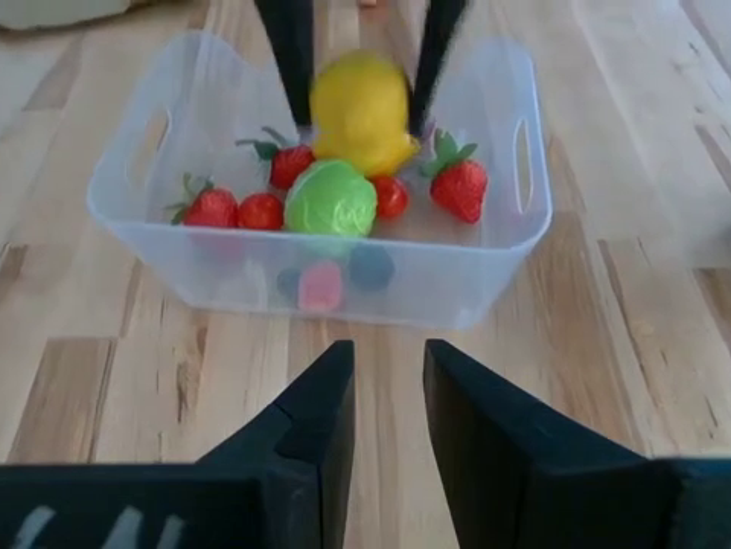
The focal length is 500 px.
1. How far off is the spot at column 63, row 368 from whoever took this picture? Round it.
approximately 10 in
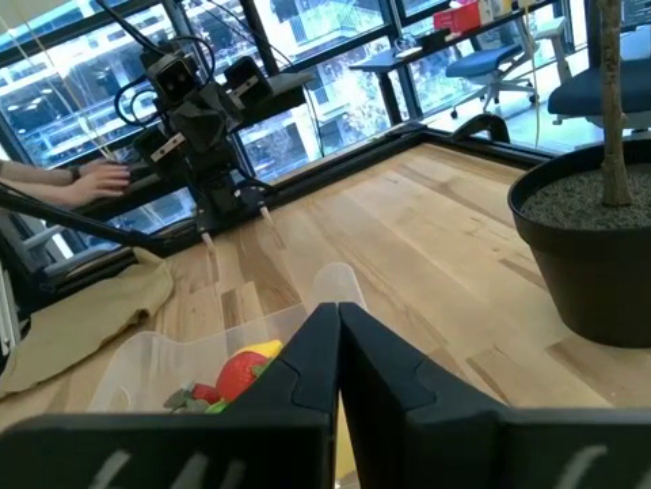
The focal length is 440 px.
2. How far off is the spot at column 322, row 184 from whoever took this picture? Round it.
approximately 31 in
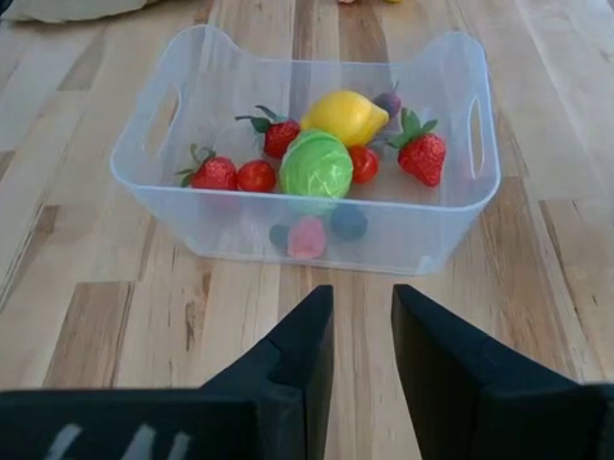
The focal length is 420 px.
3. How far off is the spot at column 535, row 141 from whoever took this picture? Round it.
approximately 12 in
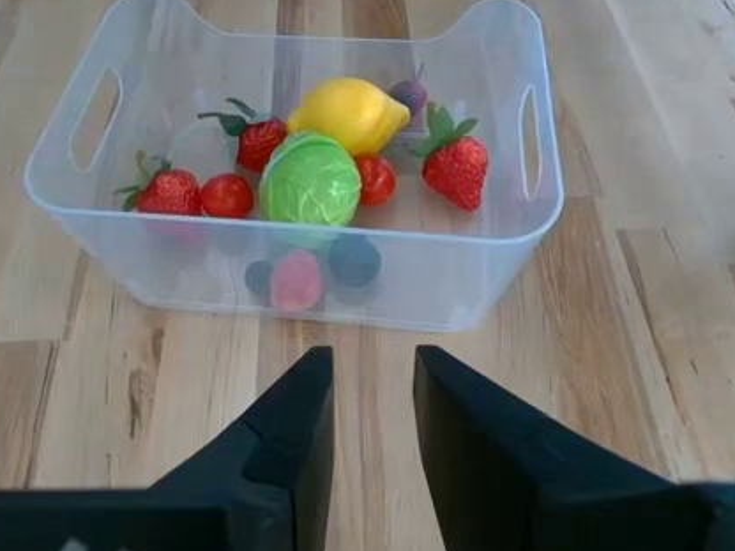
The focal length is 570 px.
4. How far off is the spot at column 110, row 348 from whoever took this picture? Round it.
approximately 10 in
